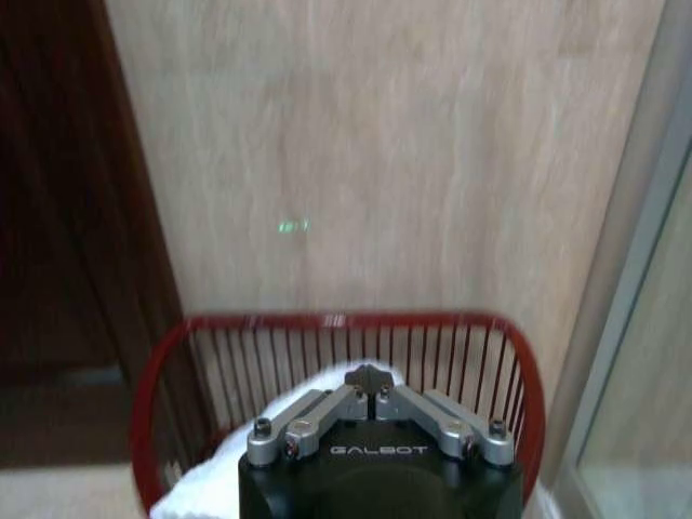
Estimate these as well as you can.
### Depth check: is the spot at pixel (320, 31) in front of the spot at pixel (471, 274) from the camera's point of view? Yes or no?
Yes.

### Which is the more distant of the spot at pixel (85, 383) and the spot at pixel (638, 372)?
The spot at pixel (85, 383).

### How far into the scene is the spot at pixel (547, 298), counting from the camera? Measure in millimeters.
415 mm.

